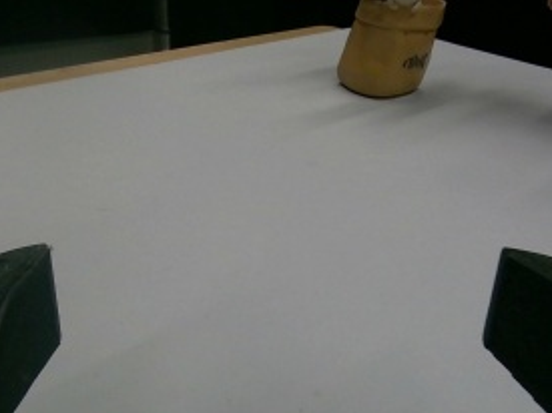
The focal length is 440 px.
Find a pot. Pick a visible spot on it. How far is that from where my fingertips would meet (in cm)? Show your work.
Where the fingertips would meet: at (264, 268), depth ≈ 11.4 cm
Pot: at (390, 49), depth ≈ 37.5 cm
Forward = object depth - fingertip depth = 37.5 - 11.4 = 26.1 cm
Right of the fingertips ≈ 13.1 cm
Down from the fingertips ≈ -17.2 cm
Straight-line distance = sqrt(forward^2 + right^2 + down^2) = sqrt(26.1^2 + 13.1^2 + (-17.2)^2) = 33.9 cm
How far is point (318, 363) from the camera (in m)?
0.172
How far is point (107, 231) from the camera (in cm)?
23.1
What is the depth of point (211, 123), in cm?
34.7
